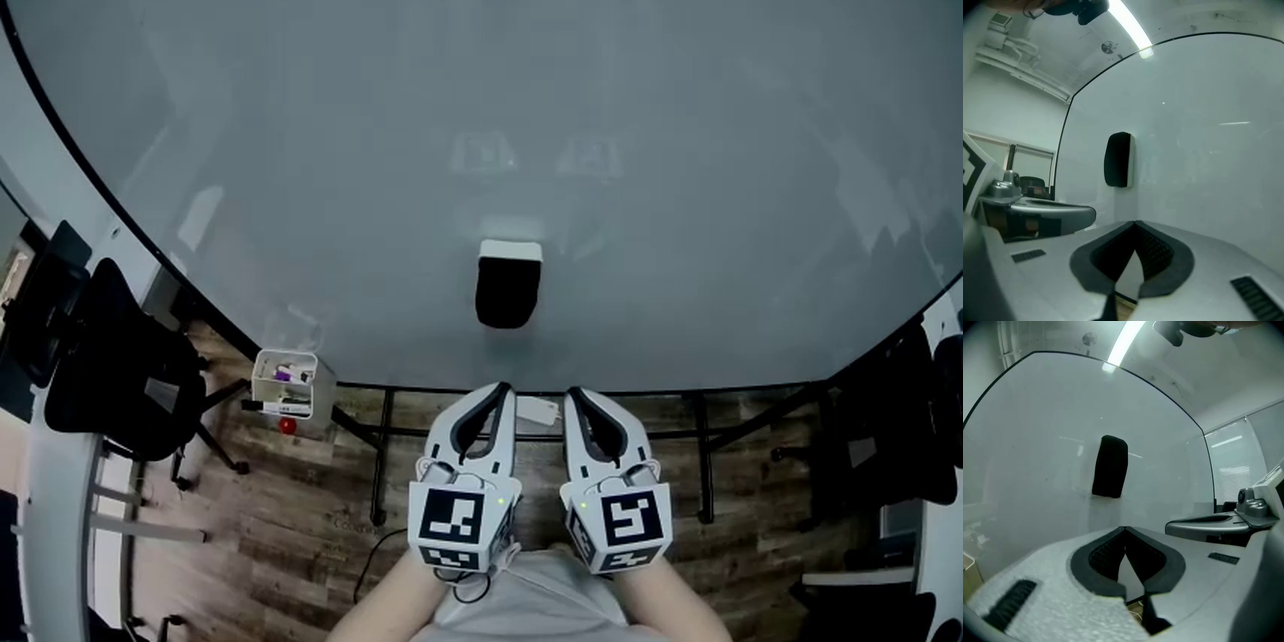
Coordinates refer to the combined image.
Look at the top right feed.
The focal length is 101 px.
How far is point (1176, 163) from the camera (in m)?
0.159
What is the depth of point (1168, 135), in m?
0.173
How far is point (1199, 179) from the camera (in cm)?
13.8
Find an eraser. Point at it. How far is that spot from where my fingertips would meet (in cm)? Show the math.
Where the fingertips would meet: at (1126, 218), depth ≈ 10.7 cm
Eraser: at (1119, 160), depth ≈ 18.6 cm
Ahead = object depth − fingertip depth = 18.6 − 10.7 = 7.9 cm
Right of the fingertips ≈ -1.9 cm
Down from the fingertips ≈ -7.3 cm
Distance = √(ahead² + right² + down²) = √(7.9² + (-1.9)² + (-7.3)²) = 10.9 cm
